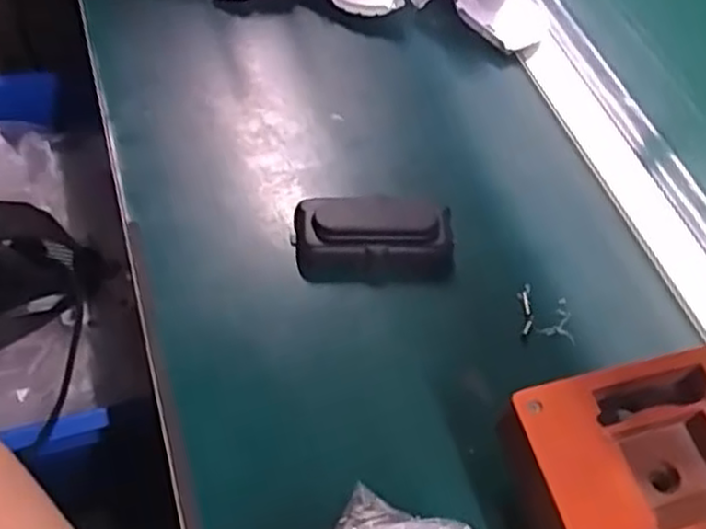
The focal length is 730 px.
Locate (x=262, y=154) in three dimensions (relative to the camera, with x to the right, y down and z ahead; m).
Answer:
(-0.067, -0.083, 0.546)

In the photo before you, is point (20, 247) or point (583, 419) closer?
point (583, 419)

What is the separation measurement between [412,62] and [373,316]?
0.24 meters

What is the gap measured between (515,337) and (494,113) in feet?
0.66

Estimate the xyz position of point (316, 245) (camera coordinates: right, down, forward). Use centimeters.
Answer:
(-2.4, -1.3, 48.4)

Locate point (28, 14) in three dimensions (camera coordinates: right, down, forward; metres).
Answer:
(-0.594, -0.460, 1.343)

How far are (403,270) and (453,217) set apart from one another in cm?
6.2

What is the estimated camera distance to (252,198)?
523 millimetres

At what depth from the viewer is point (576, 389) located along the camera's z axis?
1.242 feet

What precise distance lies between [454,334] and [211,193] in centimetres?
19.7

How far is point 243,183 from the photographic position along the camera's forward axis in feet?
1.74

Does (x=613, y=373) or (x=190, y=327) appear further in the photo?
(x=190, y=327)

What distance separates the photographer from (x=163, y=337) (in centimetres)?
46.6

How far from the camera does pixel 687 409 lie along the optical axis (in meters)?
0.39

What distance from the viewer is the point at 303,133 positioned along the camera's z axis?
1.844ft

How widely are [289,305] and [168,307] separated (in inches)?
3.01

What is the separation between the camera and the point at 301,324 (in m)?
0.48

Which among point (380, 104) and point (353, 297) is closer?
point (353, 297)

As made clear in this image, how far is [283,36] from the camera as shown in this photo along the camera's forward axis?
623mm

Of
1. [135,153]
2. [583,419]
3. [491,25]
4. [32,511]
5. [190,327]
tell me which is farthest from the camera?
[491,25]

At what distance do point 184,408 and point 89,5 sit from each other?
355 millimetres

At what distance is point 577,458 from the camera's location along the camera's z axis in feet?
1.20

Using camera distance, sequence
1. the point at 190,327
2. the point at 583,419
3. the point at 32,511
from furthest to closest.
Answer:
1. the point at 190,327
2. the point at 583,419
3. the point at 32,511
